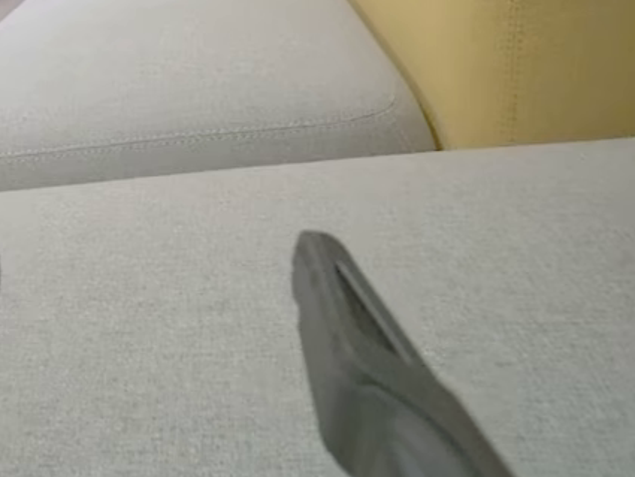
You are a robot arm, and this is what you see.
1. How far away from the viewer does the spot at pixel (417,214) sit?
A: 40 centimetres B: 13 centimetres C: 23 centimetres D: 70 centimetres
A
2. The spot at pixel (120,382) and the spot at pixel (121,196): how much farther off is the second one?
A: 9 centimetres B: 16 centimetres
B
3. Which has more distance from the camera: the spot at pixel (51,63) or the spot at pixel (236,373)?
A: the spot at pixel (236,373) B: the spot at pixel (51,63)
B
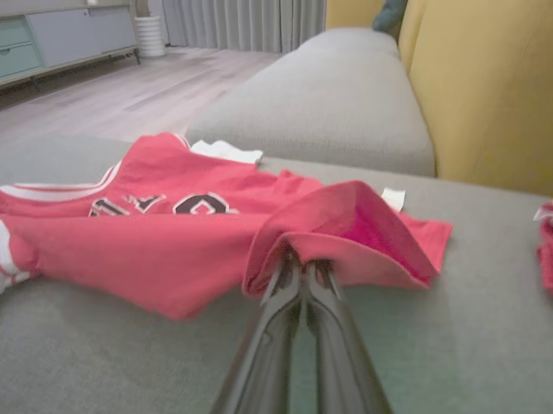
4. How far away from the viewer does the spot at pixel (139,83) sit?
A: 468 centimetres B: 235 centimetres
B
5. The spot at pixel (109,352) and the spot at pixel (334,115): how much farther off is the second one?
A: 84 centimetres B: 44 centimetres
B
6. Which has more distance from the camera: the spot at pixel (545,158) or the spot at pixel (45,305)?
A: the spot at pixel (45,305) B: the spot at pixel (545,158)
B
